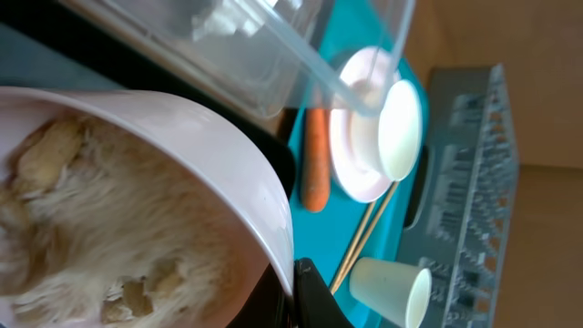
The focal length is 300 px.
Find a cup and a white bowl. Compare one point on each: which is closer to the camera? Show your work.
Cup: at (389, 283), depth ≈ 35.3 cm
White bowl: at (175, 124), depth ≈ 8.2 cm
Depths: 8.2 < 35.3
Closer: white bowl
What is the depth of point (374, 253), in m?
0.45
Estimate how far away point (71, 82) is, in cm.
16.0
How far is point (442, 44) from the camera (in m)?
0.58
